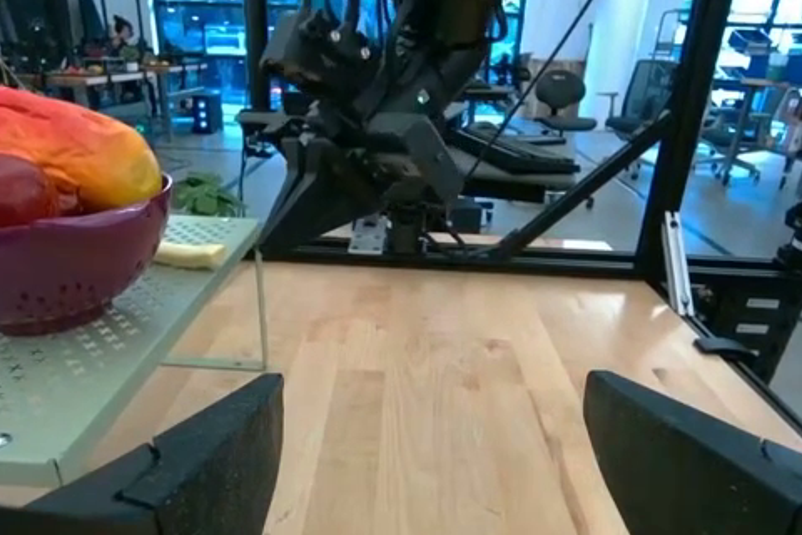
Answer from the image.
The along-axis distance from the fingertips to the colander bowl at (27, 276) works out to 12.5 centimetres.
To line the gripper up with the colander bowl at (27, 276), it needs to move 16.4 centimetres to the left.
